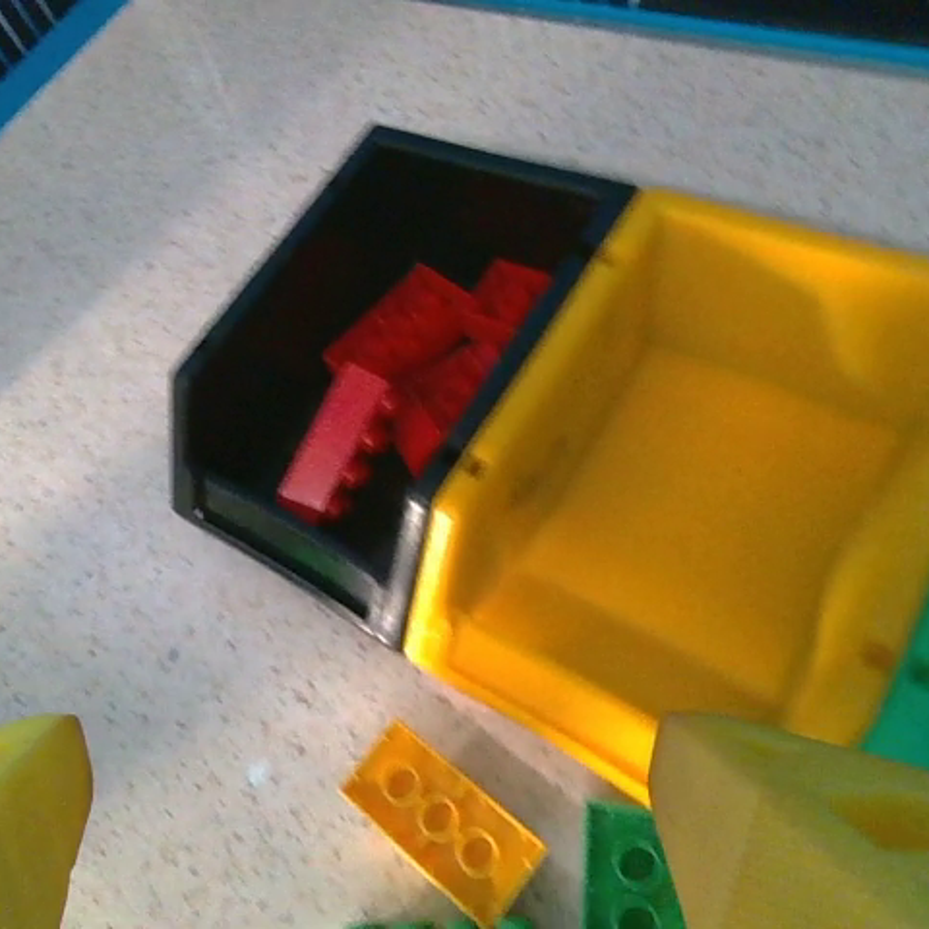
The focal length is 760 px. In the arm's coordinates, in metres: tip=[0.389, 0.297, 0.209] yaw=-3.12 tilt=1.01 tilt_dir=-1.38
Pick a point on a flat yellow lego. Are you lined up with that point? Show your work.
Flat yellow lego: pixel (440, 825)
Spot straight below the gripper: (510, 846)
Gap right in the image ~ -0.022 m
Gap up in the image ~ 0.007 m
Image right, in the arm's axes = (cos(yaw), sin(yaw)) = (cos(-3.12), sin(-3.12)) = (-1.000, -0.022)
Image up, in the arm's axes = (-sin(yaw), cos(yaw)) = (0.022, -1.000)
Move = gap right * image right + gap up * image up = -0.022 * (-1.000, -0.022) + 0.007 * (0.022, -1.000) = (0.022, -0.007) m
New position = tip + move = (0.389, 0.297) + (0.022, -0.007) = (0.411, 0.290) m
Length of the move = sqrt(0.022**2 + (-0.007)**2) = 0.023 m
Lined up (within 0.02 m)? 0.023 >= 0.02, so no
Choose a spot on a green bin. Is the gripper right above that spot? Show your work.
Green bin: pixel (928, 678)
Spot straight below the gripper: (510, 846)
Gap right in the image ~ 0.107 m
Gap up in the image ~ 0.029 m
Image right, in the arm's axes = (cos(yaw), sin(yaw)) = (cos(-3.12), sin(-3.12)) = (-1.000, -0.022)
Image up, in the arm's axes = (-sin(yaw), cos(yaw)) = (0.022, -1.000)
Move = gap right * image right + gap up * image up = 0.107 * (-1.000, -0.022) + 0.029 * (0.022, -1.000) = (-0.106, -0.031) m
New position = tip + move = (0.389, 0.297) + (-0.106, -0.031) = (0.283, 0.266) m
Length of the move = sqrt((-0.106)**2 + (-0.031)**2) = 0.110 m
Lined up (within 0.02 m)? 0.110 >= 0.02, so no
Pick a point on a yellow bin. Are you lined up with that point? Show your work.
Yellow bin: pixel (703, 506)
Spot straight below the gripper: (510, 846)
Gap right in the image ~ 0.083 m
Gap up in the image ~ 0.114 m
Image right, in the arm's axes = (cos(yaw), sin(yaw)) = (cos(-3.12), sin(-3.12)) = (-1.000, -0.022)
Image up, in the arm's axes = (-sin(yaw), cos(yaw)) = (0.022, -1.000)
Move = gap right * image right + gap up * image up = 0.083 * (-1.000, -0.022) + 0.114 * (0.022, -1.000) = (-0.080, -0.116) m
New position = tip + move = (0.389, 0.297) + (-0.080, -0.116) = (0.309, 0.181) m
Length of the move = sqrt((-0.080)**2 + (-0.116)**2) = 0.141 m
Lined up (within 0.02 m)? 0.141 >= 0.02, so no
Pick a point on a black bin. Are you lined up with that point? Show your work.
Black bin: pixel (256, 417)
Spot straight below the gripper: (510, 846)
Gap right in the image ~ -0.088 m
Gap up in the image ~ 0.168 m
Image right, in the arm's axes = (cos(yaw), sin(yaw)) = (cos(-3.12), sin(-3.12)) = (-1.000, -0.022)
Image up, in the arm's axes = (-sin(yaw), cos(yaw)) = (0.022, -1.000)
Move = gap right * image right + gap up * image up = -0.088 * (-1.000, -0.022) + 0.168 * (0.022, -1.000) = (0.092, -0.166) m
New position = tip + move = (0.389, 0.297) + (0.092, -0.166) = (0.481, 0.131) m
Length of the move = sqrt(0.092**2 + (-0.166)**2) = 0.190 m
Lined up (within 0.02 m)? 0.190 >= 0.02, so no
